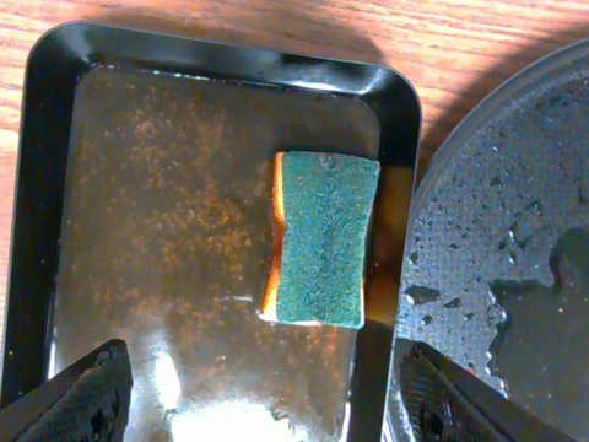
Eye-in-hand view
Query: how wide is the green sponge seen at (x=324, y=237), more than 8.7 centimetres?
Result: Nope.
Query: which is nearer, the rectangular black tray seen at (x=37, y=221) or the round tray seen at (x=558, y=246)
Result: The rectangular black tray.
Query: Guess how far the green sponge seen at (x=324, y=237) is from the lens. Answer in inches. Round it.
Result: 8 inches.
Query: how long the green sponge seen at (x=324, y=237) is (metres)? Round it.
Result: 0.09 metres.
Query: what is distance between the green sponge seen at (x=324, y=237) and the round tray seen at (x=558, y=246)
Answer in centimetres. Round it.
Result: 16 centimetres.
